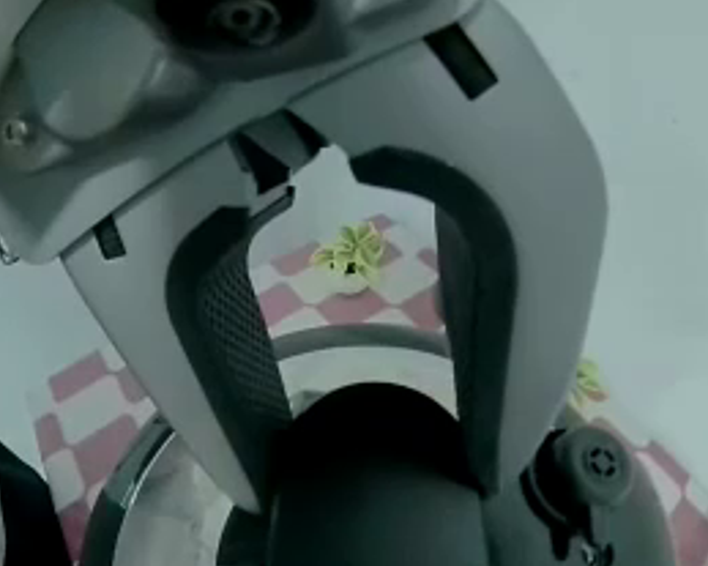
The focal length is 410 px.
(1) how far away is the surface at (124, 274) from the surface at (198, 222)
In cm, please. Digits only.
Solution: 2.5
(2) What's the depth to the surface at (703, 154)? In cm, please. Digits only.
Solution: 27.6
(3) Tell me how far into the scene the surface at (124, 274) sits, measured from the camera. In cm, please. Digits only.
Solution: 9.7
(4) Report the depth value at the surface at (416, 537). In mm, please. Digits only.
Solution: 69
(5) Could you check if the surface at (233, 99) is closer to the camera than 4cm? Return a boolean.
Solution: false
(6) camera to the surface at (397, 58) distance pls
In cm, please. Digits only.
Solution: 7.7
